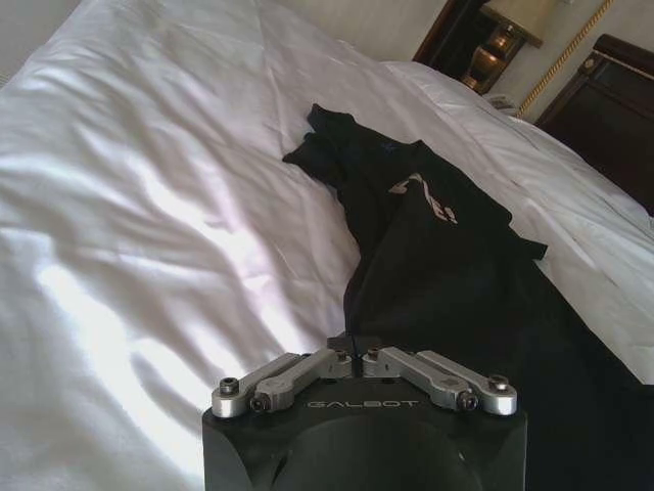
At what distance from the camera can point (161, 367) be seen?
26.2cm

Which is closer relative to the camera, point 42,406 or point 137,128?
point 42,406

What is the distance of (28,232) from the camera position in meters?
0.280

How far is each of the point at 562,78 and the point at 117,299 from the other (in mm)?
2708

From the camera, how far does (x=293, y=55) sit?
0.963 meters

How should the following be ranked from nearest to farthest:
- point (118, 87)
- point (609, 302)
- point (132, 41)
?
point (118, 87) < point (132, 41) < point (609, 302)

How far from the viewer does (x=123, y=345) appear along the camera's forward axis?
10.25 inches

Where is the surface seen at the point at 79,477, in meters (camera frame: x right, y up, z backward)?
(-0.128, -0.116, -0.205)

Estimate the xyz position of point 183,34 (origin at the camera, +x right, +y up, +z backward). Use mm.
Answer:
(-263, 392, -722)

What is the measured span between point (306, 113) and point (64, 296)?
1.742 feet

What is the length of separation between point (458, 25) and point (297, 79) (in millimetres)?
3256

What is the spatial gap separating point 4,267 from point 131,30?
509 millimetres

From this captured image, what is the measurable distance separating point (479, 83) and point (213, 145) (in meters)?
2.584

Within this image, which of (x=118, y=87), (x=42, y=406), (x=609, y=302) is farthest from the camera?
(x=609, y=302)

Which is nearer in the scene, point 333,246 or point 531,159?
point 333,246

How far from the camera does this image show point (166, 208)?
36.6cm

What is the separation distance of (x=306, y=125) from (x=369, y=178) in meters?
0.149

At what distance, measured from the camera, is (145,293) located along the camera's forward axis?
29.5 centimetres

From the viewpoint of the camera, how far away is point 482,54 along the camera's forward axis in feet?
8.129

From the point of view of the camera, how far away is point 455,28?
11.293 feet

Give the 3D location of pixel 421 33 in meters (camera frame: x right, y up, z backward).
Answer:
(0.831, 1.953, -3.585)

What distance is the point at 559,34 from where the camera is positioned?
237.7 centimetres

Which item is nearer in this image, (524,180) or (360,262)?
(360,262)
